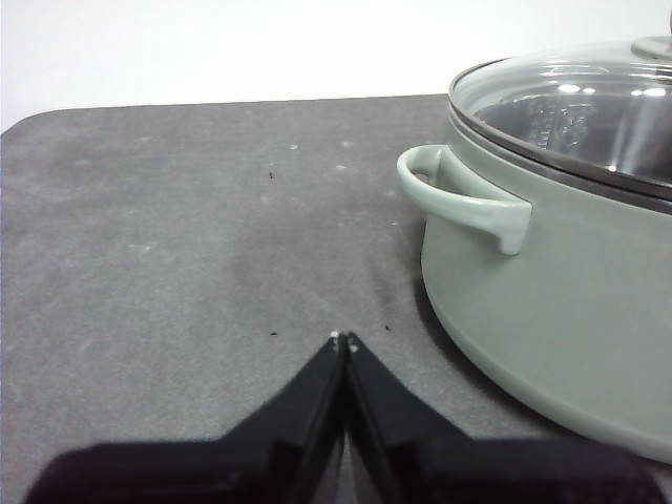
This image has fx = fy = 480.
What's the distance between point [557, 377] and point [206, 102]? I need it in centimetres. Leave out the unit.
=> 67.7
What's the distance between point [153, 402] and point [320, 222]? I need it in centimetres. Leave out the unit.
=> 21.6
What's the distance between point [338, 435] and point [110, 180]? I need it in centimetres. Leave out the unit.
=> 47.2
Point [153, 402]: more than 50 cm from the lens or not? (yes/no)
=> no
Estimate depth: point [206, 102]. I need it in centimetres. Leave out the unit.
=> 74.2
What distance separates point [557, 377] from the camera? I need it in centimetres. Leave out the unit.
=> 21.3
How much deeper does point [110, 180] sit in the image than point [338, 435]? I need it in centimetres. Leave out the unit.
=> 38.7
